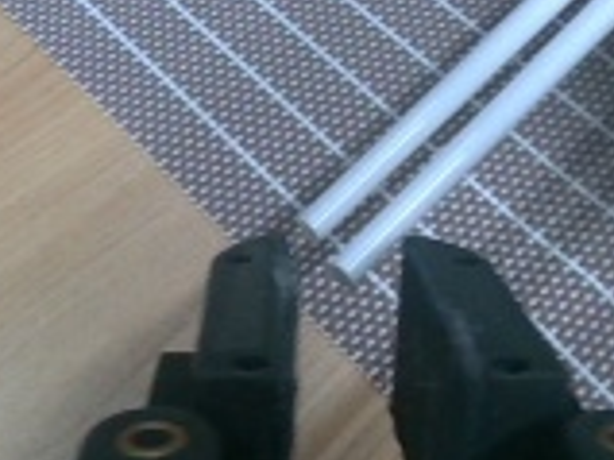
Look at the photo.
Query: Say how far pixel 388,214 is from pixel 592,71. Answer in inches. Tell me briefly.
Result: Pixel 388,214 and pixel 592,71 are 2.0 inches apart.
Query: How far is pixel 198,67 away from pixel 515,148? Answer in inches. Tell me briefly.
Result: The 3D distance between pixel 198,67 and pixel 515,148 comes to 2.4 inches.
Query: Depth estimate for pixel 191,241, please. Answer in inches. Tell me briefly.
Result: Pixel 191,241 sits 5.6 inches from the camera.
